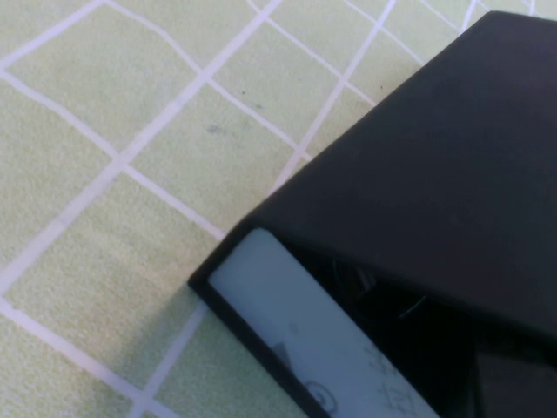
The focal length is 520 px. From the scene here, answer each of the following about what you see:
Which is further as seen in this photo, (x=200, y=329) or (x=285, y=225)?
(x=200, y=329)

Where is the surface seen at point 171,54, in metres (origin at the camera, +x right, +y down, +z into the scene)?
(-0.033, -0.051, 0.167)

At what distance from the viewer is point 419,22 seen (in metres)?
0.255

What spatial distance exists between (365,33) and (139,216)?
0.466ft

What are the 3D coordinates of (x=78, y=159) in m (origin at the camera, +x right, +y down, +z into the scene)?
(-0.050, -0.014, 0.135)

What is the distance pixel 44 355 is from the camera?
111mm

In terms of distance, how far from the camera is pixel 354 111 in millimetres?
199

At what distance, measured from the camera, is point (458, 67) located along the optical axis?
0.557 feet

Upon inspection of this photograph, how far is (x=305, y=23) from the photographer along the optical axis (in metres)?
0.210

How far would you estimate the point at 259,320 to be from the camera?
0.408 ft

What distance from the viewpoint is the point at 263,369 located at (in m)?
0.131

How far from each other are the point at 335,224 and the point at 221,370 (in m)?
0.048

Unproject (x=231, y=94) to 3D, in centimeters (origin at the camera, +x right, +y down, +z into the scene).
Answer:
(-1.4, -4.0, 17.2)

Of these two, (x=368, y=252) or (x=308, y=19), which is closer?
(x=368, y=252)

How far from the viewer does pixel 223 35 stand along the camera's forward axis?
18.3cm

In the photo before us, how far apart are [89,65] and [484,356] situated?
12.6 centimetres

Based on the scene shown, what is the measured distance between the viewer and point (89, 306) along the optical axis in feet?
0.392

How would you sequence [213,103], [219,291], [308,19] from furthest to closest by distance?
[308,19] > [213,103] > [219,291]

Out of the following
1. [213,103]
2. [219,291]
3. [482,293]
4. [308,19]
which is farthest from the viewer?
[308,19]

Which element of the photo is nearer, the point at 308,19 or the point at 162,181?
the point at 162,181

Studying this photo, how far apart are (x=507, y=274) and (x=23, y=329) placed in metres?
0.096

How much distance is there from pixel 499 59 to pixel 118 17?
0.404ft

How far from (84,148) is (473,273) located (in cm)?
9.9
